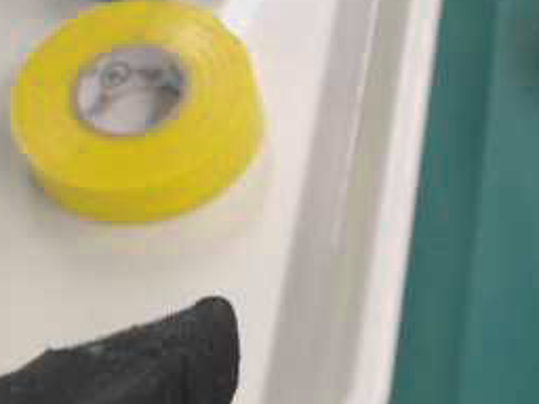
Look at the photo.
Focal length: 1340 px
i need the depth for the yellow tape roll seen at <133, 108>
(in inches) About 16.9 in from the camera.
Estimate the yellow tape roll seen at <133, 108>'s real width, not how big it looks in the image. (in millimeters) Close to 73 mm.
